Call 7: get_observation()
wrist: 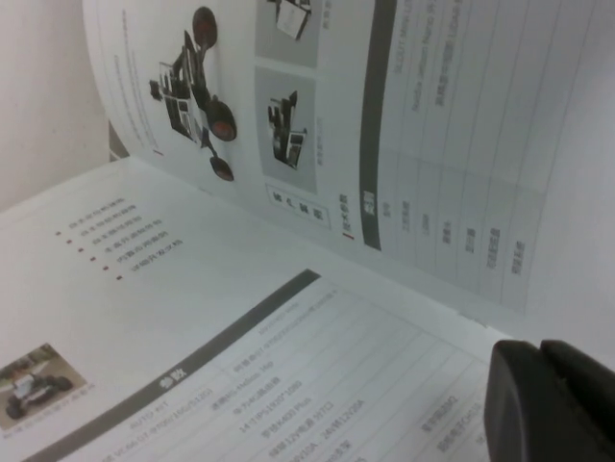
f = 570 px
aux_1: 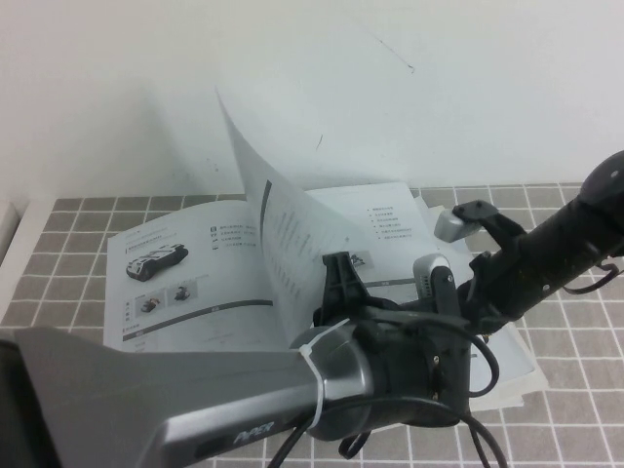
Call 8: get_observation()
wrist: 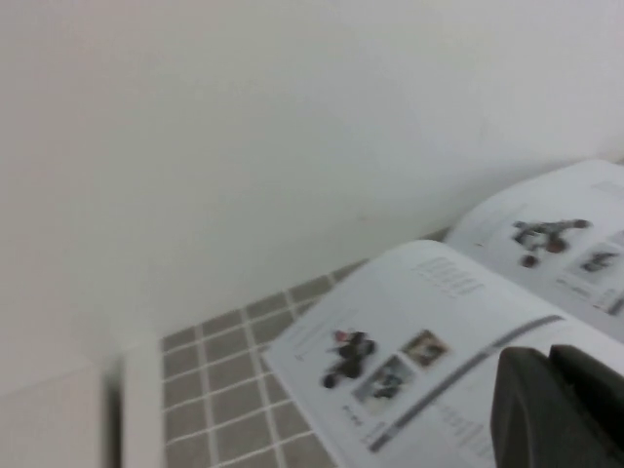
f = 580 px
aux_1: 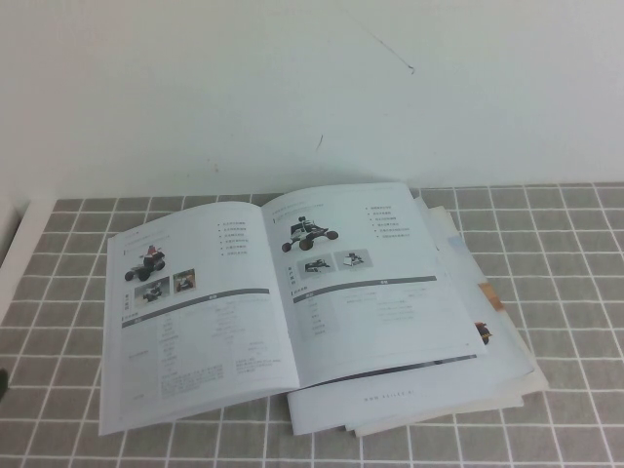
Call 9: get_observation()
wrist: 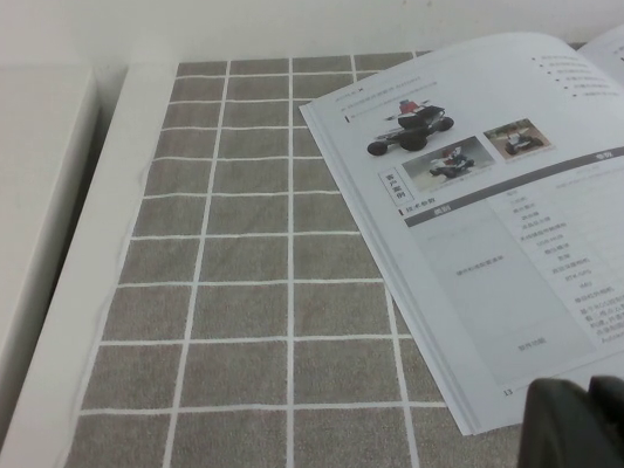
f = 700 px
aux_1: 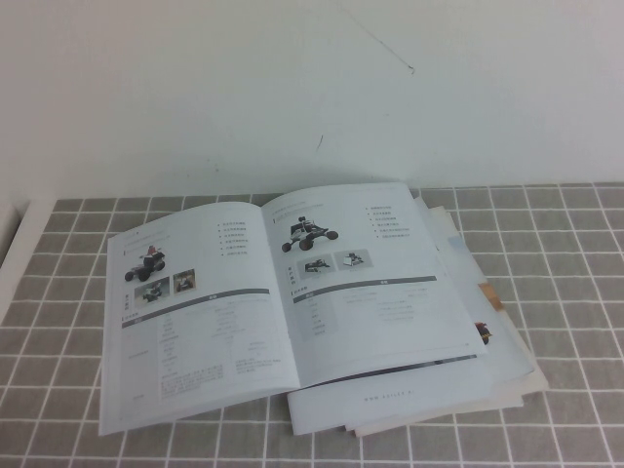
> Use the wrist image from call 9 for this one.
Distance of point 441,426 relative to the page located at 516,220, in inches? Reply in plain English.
The distance is about 5.0 inches.
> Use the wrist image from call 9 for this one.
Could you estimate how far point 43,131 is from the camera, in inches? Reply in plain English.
Roughly 19.1 inches from the viewpoint.
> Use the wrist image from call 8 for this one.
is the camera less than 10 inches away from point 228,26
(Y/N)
N
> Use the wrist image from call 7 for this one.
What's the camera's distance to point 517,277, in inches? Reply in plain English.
The depth is 6.9 inches.
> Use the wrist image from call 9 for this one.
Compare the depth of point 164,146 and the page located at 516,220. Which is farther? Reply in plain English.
point 164,146
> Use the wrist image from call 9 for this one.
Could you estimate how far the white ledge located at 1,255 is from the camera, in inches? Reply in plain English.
About 15.0 inches.
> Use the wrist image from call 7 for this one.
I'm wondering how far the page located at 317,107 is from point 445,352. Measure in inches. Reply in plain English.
~3.7 inches
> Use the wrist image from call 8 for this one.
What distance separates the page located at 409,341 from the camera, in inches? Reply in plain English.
Somewhere near 18.0 inches.
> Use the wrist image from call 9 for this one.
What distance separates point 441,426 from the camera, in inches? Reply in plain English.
Point 441,426 sits about 11.2 inches away.
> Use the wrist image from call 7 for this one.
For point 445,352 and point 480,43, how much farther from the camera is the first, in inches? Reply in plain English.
Roughly 1.4 inches farther from the camera.
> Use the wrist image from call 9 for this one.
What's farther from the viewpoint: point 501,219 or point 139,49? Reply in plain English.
Point 139,49 lies farther out.
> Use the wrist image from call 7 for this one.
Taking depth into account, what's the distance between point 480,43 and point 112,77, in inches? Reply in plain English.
That's roughly 7.8 inches.
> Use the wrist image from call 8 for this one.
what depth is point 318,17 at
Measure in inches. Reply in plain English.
About 18.9 inches.
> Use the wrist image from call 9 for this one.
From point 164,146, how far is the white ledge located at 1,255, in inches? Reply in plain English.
~5.1 inches
